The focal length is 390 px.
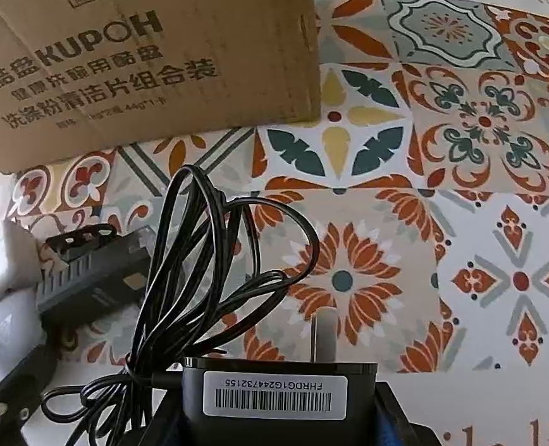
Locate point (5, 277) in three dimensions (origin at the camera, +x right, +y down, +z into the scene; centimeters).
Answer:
(-14.7, 2.3, 17.5)

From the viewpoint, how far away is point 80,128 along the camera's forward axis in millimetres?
210

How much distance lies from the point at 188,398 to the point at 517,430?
146mm

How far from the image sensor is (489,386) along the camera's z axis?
0.144 meters

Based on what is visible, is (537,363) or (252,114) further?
(252,114)

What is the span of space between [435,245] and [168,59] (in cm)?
15.4

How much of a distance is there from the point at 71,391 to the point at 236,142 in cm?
16.1

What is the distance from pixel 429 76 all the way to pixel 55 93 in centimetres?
22.0

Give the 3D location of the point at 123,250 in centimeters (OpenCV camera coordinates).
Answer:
(-6.9, 1.1, 16.8)

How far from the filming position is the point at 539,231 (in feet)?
0.564

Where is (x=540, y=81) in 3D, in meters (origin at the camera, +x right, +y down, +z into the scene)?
(0.186, -0.111, 0.219)

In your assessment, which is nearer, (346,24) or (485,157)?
(485,157)

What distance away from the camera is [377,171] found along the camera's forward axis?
0.654 ft

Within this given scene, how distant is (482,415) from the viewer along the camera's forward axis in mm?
139

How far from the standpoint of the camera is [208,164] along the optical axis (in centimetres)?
21.7

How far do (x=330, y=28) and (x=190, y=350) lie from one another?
245 millimetres

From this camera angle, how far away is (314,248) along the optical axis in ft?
0.584

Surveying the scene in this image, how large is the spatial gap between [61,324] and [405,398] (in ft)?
0.558

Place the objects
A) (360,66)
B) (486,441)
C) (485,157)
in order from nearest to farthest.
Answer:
(486,441), (485,157), (360,66)

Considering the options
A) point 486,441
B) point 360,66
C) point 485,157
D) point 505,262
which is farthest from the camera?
point 360,66

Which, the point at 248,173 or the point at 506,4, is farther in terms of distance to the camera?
the point at 506,4

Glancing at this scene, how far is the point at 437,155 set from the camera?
7.85 inches

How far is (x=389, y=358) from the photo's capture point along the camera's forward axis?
15.7cm
